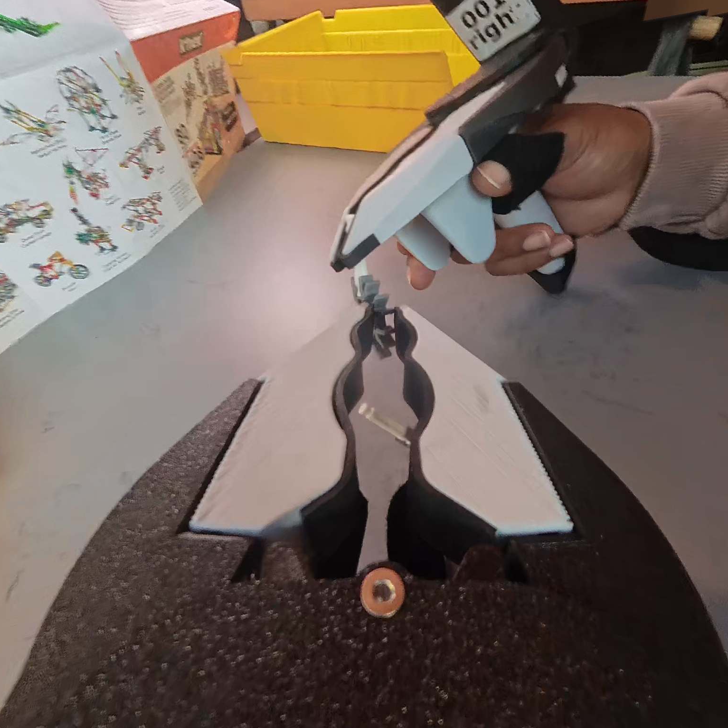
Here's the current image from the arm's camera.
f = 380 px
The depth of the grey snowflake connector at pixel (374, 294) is 149 mm.
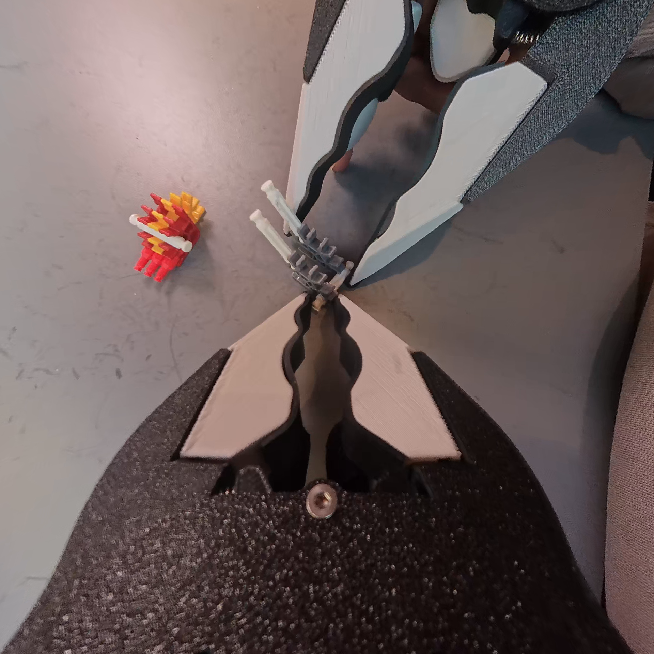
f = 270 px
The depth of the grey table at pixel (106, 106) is 172 mm.
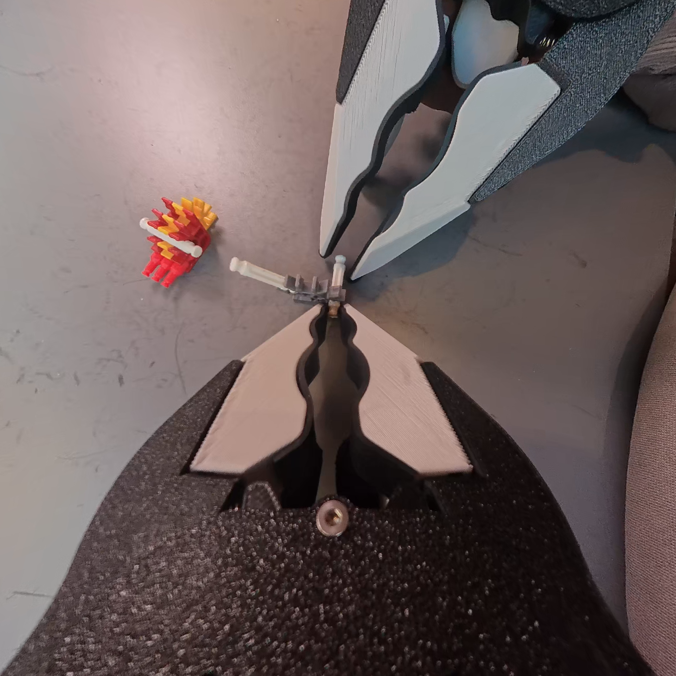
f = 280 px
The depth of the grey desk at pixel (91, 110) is 178 mm.
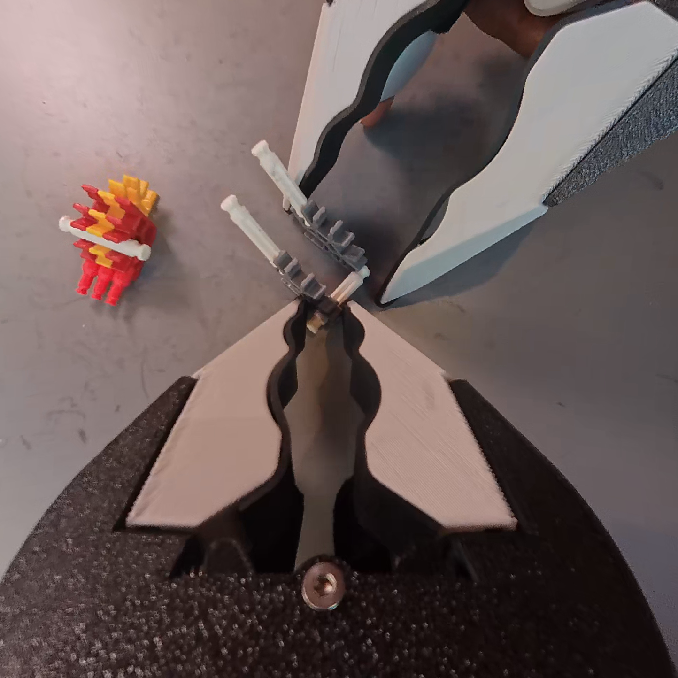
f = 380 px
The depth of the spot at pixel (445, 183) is 167 mm.
